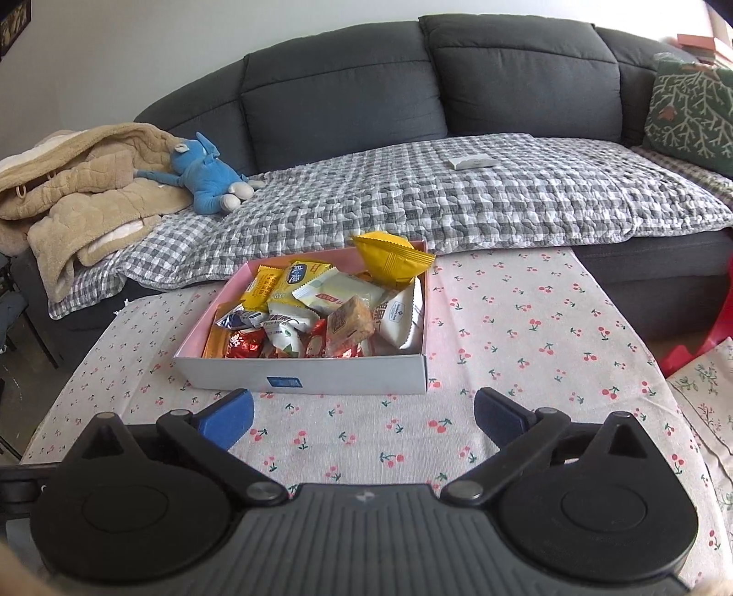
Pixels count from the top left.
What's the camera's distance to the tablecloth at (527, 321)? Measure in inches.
12.6
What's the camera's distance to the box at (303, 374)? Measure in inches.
11.2
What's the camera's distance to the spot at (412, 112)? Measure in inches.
31.7
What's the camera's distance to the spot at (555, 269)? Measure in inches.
14.9
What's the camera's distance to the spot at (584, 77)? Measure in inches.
25.5
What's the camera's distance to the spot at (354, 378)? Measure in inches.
11.0
